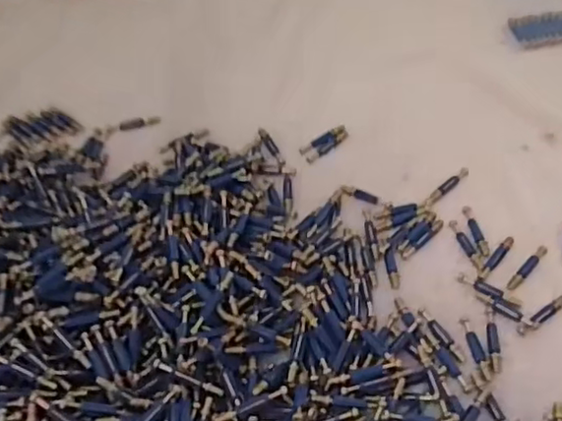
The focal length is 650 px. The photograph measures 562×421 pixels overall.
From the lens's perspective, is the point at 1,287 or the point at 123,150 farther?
the point at 123,150

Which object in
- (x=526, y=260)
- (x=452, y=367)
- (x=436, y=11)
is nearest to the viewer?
(x=452, y=367)

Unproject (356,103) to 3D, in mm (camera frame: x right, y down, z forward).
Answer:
(59, -84, 505)

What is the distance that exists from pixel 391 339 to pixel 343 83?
0.766ft

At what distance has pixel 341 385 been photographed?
0.347 m

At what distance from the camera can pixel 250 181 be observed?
1.464 feet

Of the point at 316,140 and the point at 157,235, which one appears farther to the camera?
the point at 316,140

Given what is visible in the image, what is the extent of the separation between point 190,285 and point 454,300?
15.7 centimetres

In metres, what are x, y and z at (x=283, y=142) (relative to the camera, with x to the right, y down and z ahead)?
(0.002, -0.050, 0.478)

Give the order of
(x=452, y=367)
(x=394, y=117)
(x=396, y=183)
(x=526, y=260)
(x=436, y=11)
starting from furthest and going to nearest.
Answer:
(x=436, y=11) > (x=394, y=117) > (x=396, y=183) > (x=526, y=260) > (x=452, y=367)

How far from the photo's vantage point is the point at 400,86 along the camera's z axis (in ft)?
1.689

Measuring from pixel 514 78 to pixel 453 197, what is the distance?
0.465 feet

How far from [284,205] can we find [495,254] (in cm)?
14.1

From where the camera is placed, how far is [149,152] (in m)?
0.476

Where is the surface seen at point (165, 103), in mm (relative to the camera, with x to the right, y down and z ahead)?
(-91, -84, 517)

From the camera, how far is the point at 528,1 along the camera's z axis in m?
0.574

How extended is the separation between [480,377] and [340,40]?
318 mm

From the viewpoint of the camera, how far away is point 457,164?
0.455 metres

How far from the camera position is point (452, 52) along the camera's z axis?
535mm

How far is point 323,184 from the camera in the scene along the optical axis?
45.1 centimetres

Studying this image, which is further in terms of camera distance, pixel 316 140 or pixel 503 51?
pixel 503 51

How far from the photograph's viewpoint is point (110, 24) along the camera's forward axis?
1.888 feet

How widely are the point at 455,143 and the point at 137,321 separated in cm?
25.8
